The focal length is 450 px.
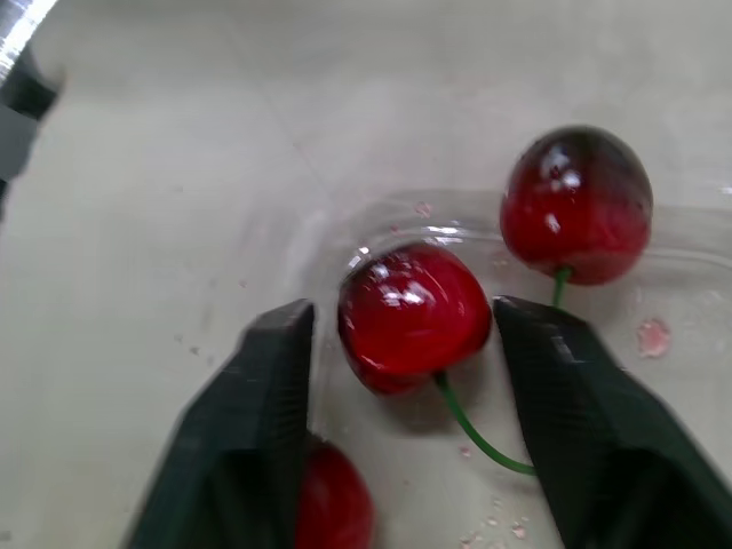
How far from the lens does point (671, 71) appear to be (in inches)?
4.37

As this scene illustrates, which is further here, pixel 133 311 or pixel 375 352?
pixel 133 311

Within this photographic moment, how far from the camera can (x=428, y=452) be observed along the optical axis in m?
0.095

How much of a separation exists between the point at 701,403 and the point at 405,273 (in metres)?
0.066

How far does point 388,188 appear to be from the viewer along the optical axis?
11.6cm

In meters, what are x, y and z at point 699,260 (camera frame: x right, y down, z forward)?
(0.072, -0.003, 0.096)

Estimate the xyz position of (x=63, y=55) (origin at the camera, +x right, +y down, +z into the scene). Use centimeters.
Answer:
(-10.3, -7.5, 15.1)

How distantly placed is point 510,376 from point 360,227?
0.051 metres

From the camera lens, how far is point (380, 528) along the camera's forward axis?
3.65 inches

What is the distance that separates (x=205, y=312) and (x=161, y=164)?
0.160 feet

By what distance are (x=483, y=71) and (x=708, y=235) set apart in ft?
0.221

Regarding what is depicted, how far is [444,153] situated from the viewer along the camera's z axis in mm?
115

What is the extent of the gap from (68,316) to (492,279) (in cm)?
11.2

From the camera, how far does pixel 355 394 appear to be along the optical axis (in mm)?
102

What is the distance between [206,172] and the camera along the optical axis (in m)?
0.127

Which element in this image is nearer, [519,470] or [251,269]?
[519,470]

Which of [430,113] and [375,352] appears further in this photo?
[430,113]

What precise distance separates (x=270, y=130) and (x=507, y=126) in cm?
6.4

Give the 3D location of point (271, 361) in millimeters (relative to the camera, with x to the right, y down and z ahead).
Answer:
(-16, 15, 78)

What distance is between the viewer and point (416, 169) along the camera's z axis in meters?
0.116

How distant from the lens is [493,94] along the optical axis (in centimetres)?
11.8
